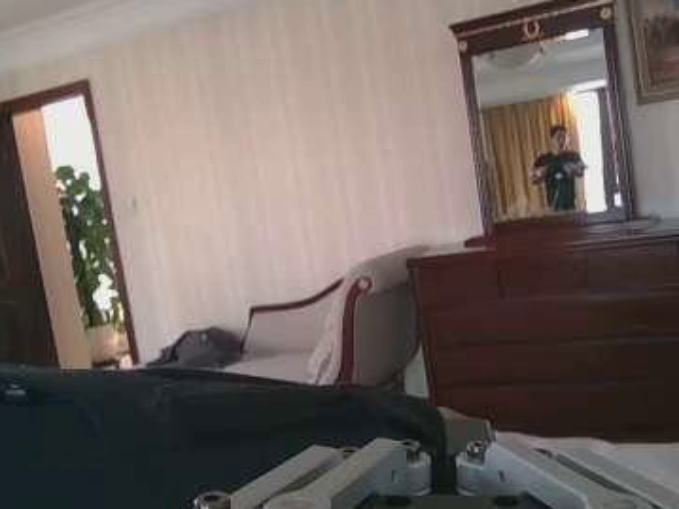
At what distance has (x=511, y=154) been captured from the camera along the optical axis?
3330 mm

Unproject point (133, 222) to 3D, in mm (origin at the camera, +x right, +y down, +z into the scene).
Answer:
(-1208, -189, 4478)

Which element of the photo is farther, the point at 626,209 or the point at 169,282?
the point at 169,282

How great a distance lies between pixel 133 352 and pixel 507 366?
99.10 inches

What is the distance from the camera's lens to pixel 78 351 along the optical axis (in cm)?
525.3

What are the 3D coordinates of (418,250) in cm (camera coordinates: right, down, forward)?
(36.1, -1.7, 332.5)

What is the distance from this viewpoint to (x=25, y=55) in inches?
185.07

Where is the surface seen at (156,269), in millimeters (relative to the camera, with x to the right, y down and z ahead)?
(-1069, 90, 4447)

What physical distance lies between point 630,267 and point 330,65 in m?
1.819

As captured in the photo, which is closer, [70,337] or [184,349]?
[184,349]

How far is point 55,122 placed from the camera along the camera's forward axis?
496.0cm

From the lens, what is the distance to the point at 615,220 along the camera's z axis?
3151 mm

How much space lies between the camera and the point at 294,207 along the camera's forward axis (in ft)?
12.955

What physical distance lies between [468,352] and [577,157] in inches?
38.87

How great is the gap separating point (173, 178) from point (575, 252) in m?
2.405

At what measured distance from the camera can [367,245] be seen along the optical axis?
3.774 metres

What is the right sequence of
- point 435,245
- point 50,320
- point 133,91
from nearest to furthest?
1. point 435,245
2. point 133,91
3. point 50,320

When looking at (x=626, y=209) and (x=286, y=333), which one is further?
(x=286, y=333)

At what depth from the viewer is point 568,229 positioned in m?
3.170

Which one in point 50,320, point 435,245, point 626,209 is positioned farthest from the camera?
point 50,320

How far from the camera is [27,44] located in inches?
184.20

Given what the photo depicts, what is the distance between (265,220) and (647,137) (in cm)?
199.2

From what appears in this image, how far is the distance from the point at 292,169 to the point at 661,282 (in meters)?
1.977
